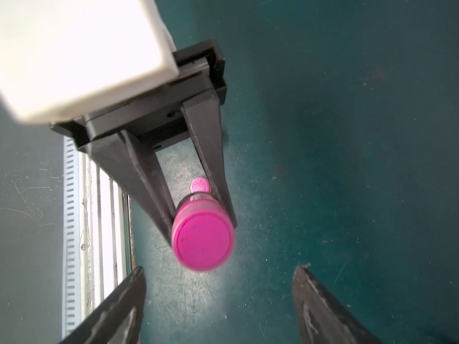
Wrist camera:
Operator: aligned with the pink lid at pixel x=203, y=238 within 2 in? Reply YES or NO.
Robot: YES
